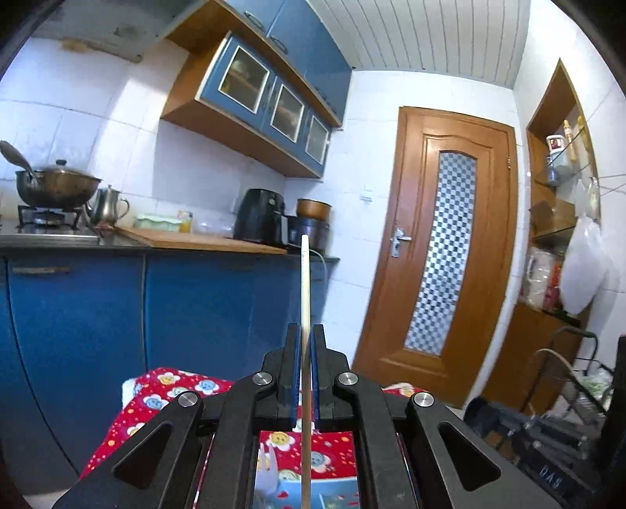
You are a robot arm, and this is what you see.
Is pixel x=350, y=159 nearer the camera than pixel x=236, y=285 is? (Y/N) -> N
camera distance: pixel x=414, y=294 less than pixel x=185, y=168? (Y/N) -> N
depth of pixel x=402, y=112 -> roughly 136.0 cm
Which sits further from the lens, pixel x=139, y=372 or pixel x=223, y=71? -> pixel x=223, y=71
